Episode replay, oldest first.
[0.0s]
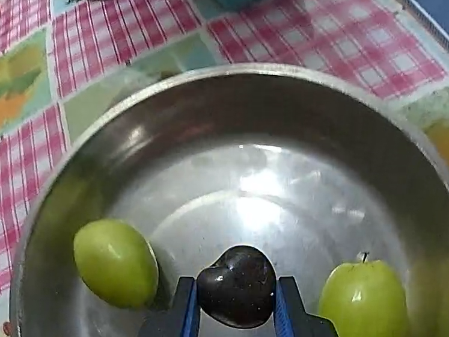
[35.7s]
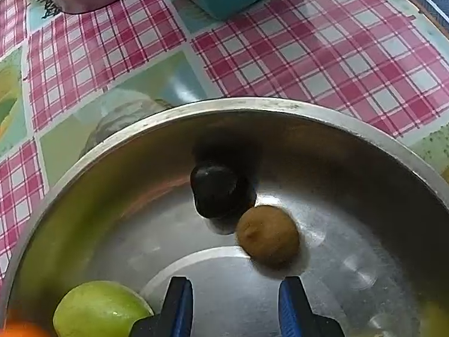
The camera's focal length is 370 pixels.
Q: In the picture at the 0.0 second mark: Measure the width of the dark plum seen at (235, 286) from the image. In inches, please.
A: About 1.0 inches.
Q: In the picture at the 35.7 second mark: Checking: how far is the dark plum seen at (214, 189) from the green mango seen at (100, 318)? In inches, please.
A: About 2.9 inches.
